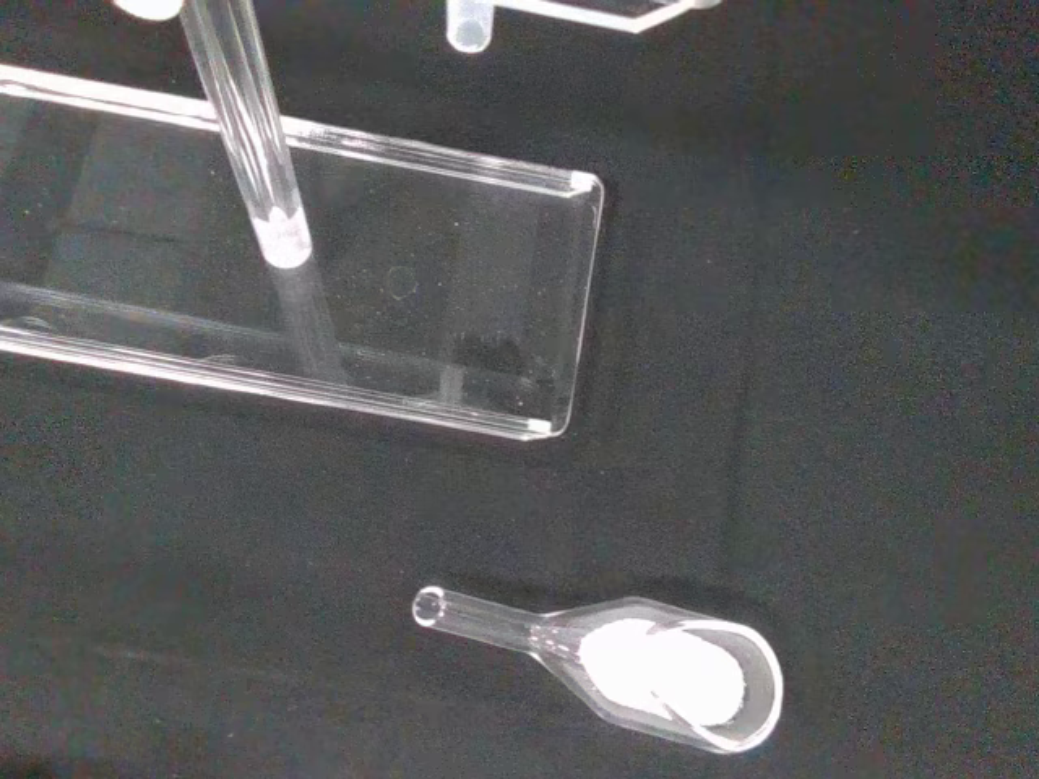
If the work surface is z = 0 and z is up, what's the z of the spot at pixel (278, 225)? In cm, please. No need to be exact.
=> About 3 cm
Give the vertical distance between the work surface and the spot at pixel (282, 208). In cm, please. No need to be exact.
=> About 4 cm
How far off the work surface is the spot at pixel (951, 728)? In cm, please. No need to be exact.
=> About 0 cm
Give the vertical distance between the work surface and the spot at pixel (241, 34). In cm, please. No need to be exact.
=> About 11 cm
